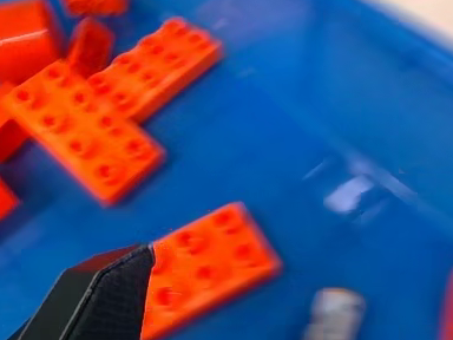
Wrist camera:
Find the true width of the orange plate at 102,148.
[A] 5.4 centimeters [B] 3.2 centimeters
B
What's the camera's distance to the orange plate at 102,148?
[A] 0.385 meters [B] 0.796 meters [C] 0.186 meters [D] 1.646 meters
C
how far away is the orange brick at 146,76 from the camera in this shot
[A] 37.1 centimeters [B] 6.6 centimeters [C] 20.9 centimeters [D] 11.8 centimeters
C
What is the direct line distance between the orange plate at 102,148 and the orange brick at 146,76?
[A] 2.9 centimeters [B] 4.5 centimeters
B
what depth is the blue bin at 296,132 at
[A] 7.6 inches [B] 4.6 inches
A
